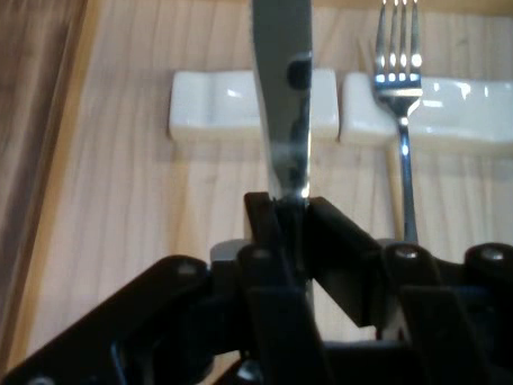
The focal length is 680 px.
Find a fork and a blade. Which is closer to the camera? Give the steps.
Fork: at (398, 89), depth ≈ 40.7 cm
Blade: at (290, 171), depth ≈ 16.7 cm
Compare the depths: 16.7 < 40.7
Answer: blade
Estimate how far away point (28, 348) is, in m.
0.406
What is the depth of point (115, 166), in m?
0.438
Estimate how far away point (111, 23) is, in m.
0.480
